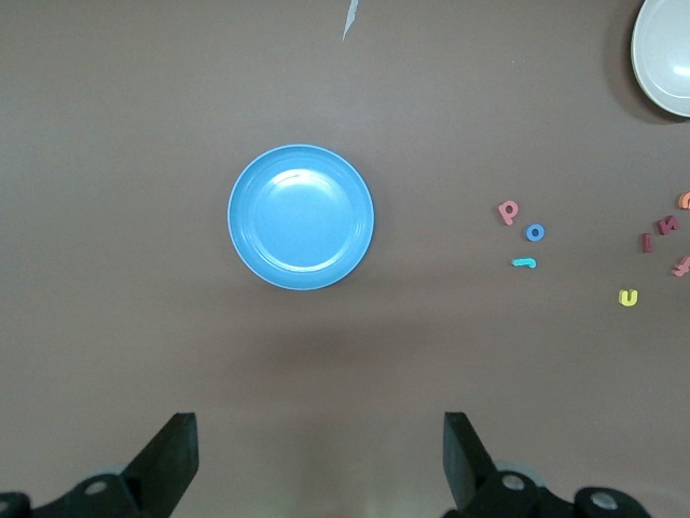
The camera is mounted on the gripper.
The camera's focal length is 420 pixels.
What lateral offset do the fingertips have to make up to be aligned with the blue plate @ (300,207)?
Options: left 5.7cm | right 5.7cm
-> left 5.7cm
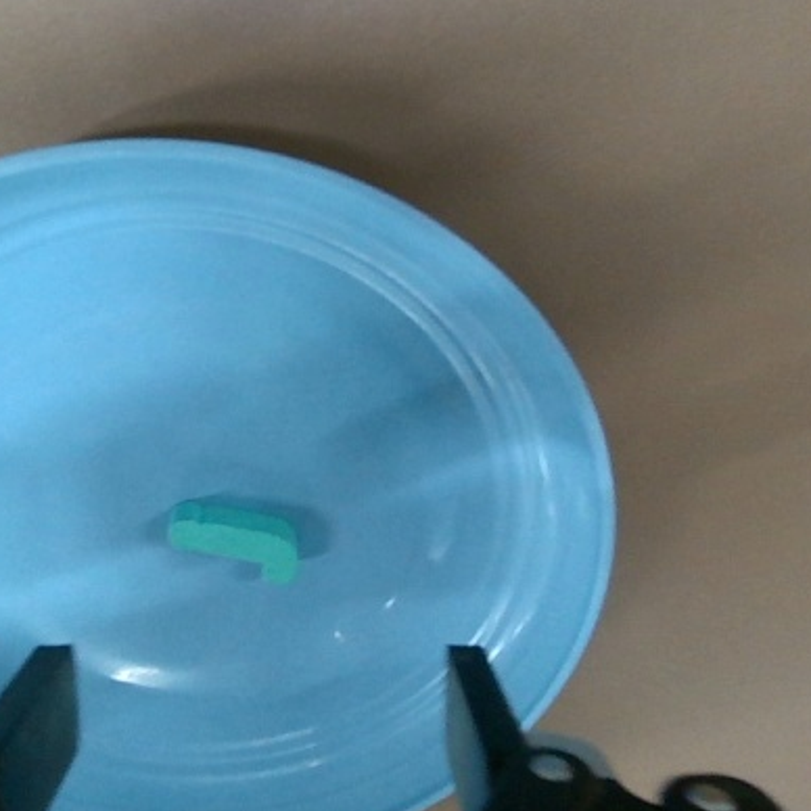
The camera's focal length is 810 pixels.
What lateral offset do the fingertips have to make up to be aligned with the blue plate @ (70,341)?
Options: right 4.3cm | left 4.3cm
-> left 4.3cm
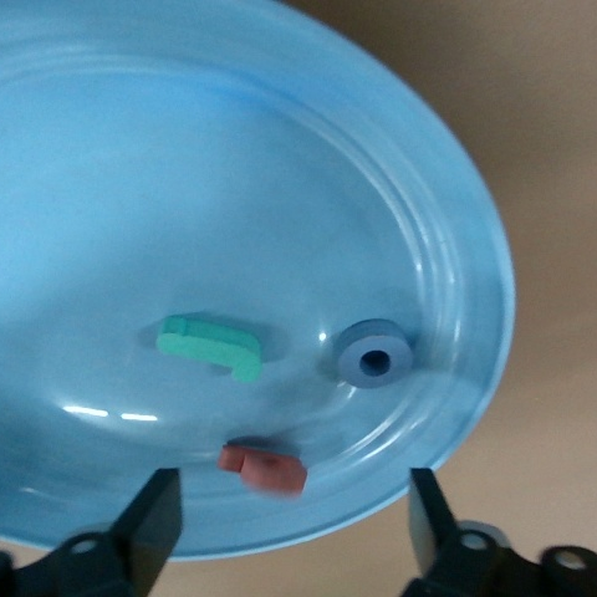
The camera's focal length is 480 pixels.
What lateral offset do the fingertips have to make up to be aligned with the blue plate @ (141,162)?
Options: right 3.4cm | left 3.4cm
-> left 3.4cm
